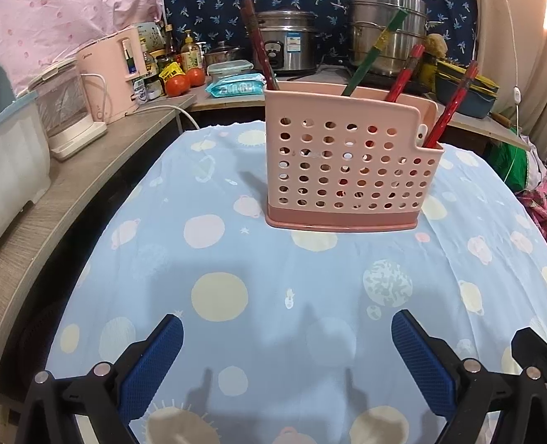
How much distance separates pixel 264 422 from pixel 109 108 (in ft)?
2.370

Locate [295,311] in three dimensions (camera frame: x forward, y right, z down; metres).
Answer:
(0.208, 0.018, 0.077)

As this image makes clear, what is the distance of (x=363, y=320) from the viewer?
19.8 cm

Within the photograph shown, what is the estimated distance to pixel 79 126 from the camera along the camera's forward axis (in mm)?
436

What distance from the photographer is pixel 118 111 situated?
1.787ft

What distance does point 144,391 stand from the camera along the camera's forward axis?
66 millimetres

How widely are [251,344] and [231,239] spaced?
0.118 metres

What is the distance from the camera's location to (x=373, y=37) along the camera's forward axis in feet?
1.977

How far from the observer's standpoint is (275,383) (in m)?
0.164

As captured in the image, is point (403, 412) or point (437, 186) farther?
point (437, 186)

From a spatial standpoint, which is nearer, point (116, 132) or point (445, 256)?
point (445, 256)

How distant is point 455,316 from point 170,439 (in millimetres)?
272

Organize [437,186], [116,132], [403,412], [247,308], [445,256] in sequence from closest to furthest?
[403,412] → [247,308] → [445,256] → [437,186] → [116,132]

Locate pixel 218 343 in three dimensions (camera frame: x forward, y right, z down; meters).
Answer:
(0.189, -0.046, 0.099)

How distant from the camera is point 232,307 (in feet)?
0.700

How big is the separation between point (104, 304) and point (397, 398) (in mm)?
287

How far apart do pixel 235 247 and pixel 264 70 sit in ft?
0.593

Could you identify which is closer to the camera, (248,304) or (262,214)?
(248,304)

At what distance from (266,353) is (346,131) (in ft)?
0.642

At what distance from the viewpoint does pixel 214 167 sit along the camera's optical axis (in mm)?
375

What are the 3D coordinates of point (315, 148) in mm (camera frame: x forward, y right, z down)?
(220, 37, -66)

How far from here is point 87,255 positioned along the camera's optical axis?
0.931 feet

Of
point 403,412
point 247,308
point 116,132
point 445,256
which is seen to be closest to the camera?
point 403,412
